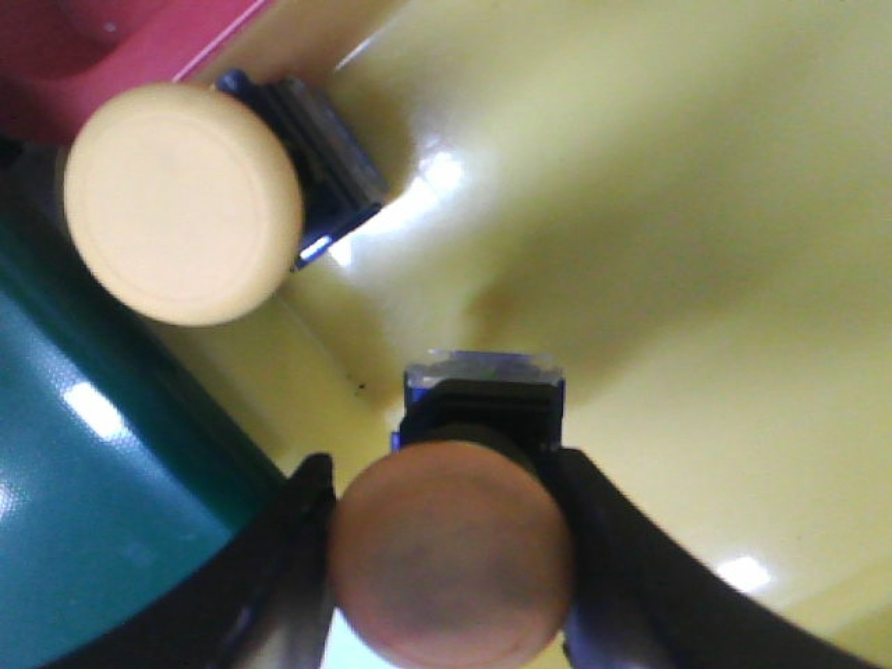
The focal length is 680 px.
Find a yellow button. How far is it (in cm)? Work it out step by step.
Position in the image: (184, 209)
Edges: (183, 85), (183, 324)
Apparent size = 324 − 85 = 239 px
True size ≈ 4.0 cm
Distance from the camera = focal length × true size ÷ apparent size = 680 × 4.0 ÷ 239 = 11.4 cm
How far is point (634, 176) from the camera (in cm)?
18.0
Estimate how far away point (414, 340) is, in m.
0.198
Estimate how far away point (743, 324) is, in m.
0.188
